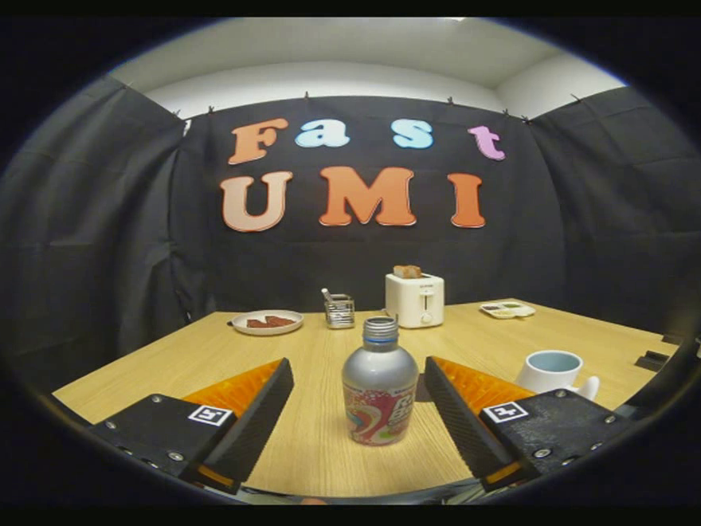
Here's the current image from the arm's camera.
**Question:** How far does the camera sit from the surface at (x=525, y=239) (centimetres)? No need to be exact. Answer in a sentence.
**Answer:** From the lens, the surface at (x=525, y=239) is about 84cm away.

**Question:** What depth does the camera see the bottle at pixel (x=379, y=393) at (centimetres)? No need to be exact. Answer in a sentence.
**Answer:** The bottle at pixel (x=379, y=393) is at a depth of 18cm.

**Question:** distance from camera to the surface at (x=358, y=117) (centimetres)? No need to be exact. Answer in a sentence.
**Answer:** From where the picture was taken, the surface at (x=358, y=117) is about 81cm away.

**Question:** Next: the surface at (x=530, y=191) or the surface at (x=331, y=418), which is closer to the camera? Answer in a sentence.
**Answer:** Looking at the surface at (x=530, y=191) and the surface at (x=331, y=418), what sits nearer the lens is the surface at (x=331, y=418).

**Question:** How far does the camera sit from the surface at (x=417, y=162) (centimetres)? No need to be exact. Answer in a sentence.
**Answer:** Measured from the camera, the surface at (x=417, y=162) is 82cm away.

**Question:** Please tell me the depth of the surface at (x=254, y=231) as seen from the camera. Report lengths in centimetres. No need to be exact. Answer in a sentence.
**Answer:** From the viewpoint of this photo, the surface at (x=254, y=231) is 82cm away.

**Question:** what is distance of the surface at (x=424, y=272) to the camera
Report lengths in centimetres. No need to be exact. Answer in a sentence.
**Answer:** The surface at (x=424, y=272) has a depth from the camera of 83cm.

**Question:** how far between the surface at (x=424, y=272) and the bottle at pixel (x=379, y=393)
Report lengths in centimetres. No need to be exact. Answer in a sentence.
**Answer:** A straight line from the surface at (x=424, y=272) to the bottle at pixel (x=379, y=393) would be 69cm long.

